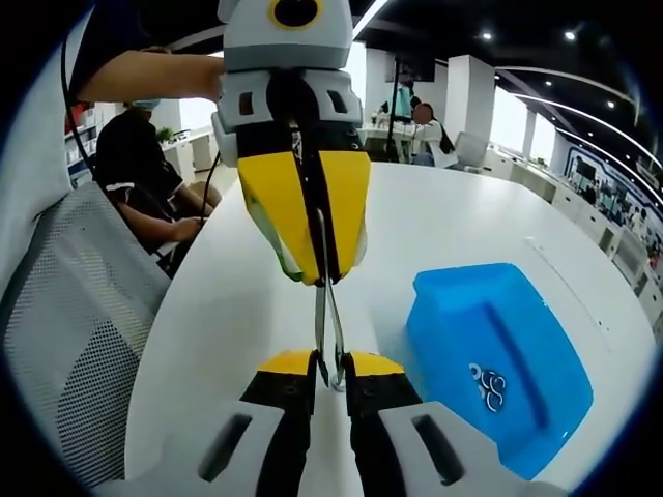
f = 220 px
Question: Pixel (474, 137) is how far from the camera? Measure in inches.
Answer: Estimated at 69.2 inches.

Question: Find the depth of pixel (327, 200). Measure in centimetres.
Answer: I'd say 7.8 centimetres.

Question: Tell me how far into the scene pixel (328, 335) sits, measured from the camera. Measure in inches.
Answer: Roughly 6.5 inches.

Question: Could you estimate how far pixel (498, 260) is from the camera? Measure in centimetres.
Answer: Somewhere near 25.0 centimetres.

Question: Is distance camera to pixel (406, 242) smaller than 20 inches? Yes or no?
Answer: Yes

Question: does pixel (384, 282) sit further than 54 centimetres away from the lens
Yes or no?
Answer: No

